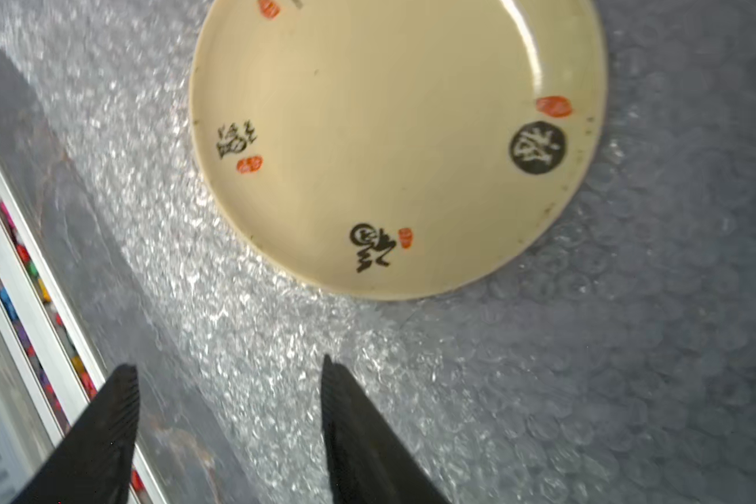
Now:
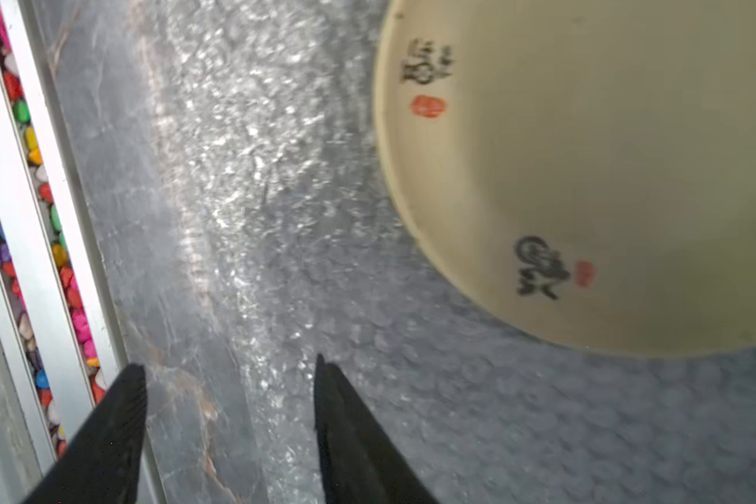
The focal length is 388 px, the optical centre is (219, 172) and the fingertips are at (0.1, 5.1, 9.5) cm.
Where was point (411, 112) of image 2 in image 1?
[239, 172]
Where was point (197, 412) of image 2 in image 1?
[199, 463]
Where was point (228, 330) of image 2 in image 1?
[196, 381]
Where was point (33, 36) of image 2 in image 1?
[25, 216]
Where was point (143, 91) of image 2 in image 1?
[92, 225]
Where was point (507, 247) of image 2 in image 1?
[345, 239]
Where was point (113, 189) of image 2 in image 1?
[93, 300]
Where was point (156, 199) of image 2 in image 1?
[120, 296]
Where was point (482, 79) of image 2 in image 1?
[278, 131]
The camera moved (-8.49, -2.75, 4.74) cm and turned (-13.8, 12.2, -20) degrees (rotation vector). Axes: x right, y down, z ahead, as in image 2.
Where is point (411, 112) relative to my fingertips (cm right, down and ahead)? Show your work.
In image 1: (239, 172)
Lens distortion: small
Without the rotation = (239, 172) rotated by (13.8, -12.2, 20) degrees = (172, 70)
Shift in x = 172 - 411 = -239 px
Pixels from centre = 172 - 219 = -47 px
Depth = (focal length · move right - pixels from centre · move ahead) / shift = (388 · (-8.49) - (-47) · 4.74) / (-239) = (-3294.12 - (-222.78)) / (-239) = -3071.34 / (-239) = 12.9 cm
Right of the camera = (x - centre x) · depth / focal length = (411 - 219) · 12.9 / 388 = 6.4 cm
Down from the camera = (y - centre y) · depth / focal length = (112 - 172) · 12.9 / 388 = -2.0 cm
Offset = (right, down, depth) - fingertips = (6.4, -2.0, 12.9) - (0.1, 5.1, 9.5) = (6.3, -7.1, 3.4) cm
Would closing now pinch that exact spot? no
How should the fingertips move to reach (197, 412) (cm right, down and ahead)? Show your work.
In image 1: (199, 463)
Lens distortion: small
Without the rotation = (199, 463) rotated by (13.8, -12.2, 20) degrees = (46, 315)
Shift in x = 46 - 197 = -151 px
Pixels from centre = 46 - 219 = -173 px
Depth = (focal length · move right - pixels from centre · move ahead) / shift = (388 · (-8.49) - (-173) · 4.74) / (-151) = (-3294.12 - (-820.02)) / (-151) = -2474.1 / (-151) = 16.4 cm
Right of the camera ≈ -0.9 cm
Down from the camera ≈ 9.5 cm
Offset = (right, down, depth) - fingertips = (-0.9, 9.5, 16.4) - (0.1, 5.1, 9.5) = (-1.0, 4.4, 6.9) cm
Would closing now pinch that exact spot? no
